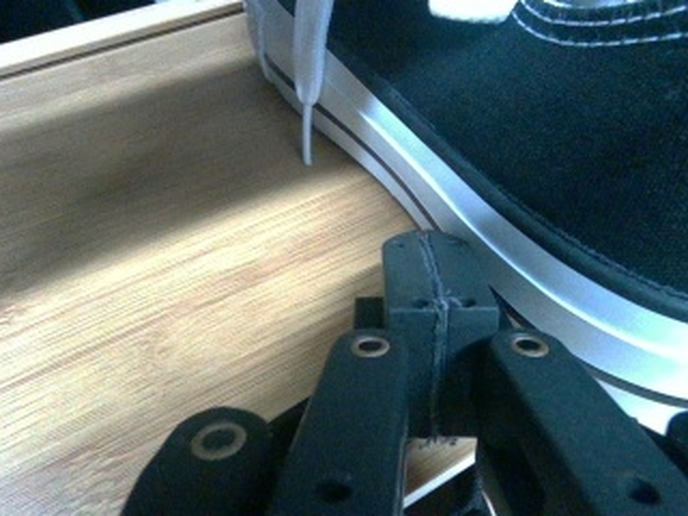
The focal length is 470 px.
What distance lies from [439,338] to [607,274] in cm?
3.0

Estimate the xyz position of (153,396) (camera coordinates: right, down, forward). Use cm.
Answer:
(-4.1, 3.0, 10.4)

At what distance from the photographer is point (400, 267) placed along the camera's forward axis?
0.09m

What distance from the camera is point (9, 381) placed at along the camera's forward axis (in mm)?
110

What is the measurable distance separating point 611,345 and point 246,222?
9.6 cm

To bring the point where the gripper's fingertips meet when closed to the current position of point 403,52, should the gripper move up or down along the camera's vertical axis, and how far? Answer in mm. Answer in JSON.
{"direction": "up", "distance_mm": 55}

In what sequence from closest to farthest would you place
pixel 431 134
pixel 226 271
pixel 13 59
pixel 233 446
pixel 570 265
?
1. pixel 233 446
2. pixel 570 265
3. pixel 431 134
4. pixel 226 271
5. pixel 13 59

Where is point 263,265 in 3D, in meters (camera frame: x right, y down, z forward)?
(-0.021, 0.002, 0.123)

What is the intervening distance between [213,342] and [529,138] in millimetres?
85

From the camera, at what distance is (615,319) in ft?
0.24

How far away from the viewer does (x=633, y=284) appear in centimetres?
7.2

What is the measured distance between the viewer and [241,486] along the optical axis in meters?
0.05

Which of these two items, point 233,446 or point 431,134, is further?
point 431,134

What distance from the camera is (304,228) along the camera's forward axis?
0.426ft

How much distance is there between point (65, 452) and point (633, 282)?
0.11 meters

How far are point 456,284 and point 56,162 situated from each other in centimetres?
14.1

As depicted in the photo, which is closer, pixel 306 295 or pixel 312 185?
pixel 306 295

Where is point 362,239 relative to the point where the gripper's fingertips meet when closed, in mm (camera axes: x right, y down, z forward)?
(-13, -11, 15)

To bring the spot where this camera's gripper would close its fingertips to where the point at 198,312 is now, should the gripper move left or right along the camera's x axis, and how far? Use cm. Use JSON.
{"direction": "left", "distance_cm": 5.4}

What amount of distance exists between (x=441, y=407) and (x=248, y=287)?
6.0 cm

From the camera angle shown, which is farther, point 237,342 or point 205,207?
point 205,207

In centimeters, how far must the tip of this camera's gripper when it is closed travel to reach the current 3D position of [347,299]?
1.8

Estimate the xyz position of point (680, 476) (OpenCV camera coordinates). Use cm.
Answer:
(3.4, 2.2, 4.5)

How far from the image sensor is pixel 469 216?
0.300 ft

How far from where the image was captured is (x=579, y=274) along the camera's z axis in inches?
2.99

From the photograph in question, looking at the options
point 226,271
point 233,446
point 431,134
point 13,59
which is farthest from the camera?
point 13,59

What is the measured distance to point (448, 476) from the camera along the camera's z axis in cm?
8.0
